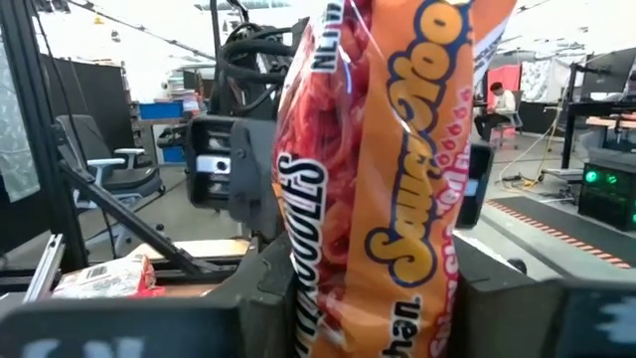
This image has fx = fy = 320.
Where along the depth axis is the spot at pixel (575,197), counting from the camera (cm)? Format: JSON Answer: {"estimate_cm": 321}
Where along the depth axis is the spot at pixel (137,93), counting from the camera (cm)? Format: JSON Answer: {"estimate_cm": 409}
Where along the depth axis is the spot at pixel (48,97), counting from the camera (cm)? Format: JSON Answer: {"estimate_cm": 52}
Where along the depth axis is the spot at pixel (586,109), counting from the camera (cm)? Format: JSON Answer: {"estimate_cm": 342}
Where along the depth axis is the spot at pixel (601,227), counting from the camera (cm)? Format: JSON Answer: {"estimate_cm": 263}
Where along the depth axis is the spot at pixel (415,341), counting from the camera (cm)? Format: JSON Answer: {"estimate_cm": 7}
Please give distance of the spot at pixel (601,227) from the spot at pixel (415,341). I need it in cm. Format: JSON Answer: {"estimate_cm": 348}
